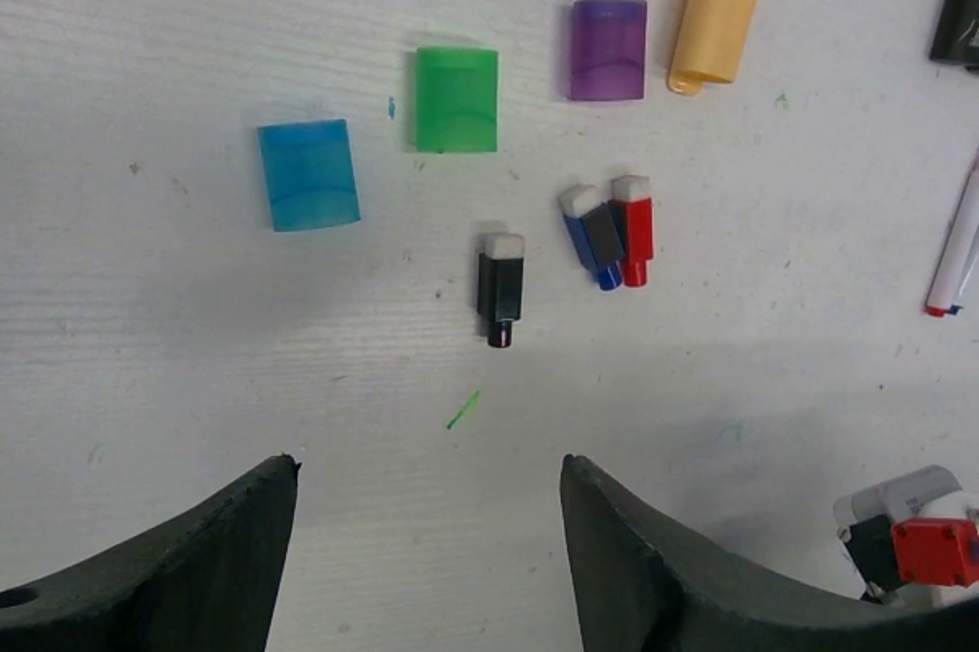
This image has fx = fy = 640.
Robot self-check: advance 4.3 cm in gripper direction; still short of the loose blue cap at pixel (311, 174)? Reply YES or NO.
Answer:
YES
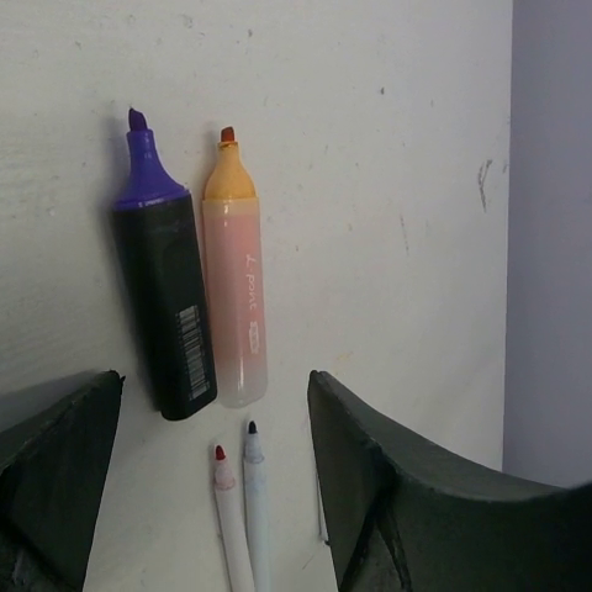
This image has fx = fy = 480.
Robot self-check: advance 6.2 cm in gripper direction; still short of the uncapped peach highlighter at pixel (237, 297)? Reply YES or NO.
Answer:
NO
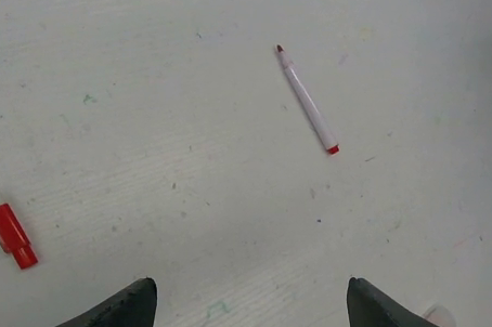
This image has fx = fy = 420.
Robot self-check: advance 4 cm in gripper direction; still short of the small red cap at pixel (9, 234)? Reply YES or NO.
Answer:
YES
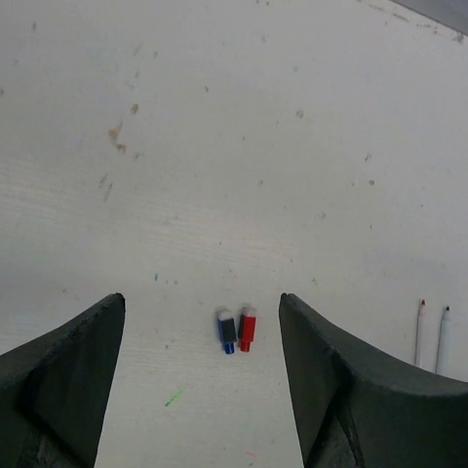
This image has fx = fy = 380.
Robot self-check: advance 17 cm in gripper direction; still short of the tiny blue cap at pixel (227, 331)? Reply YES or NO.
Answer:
NO
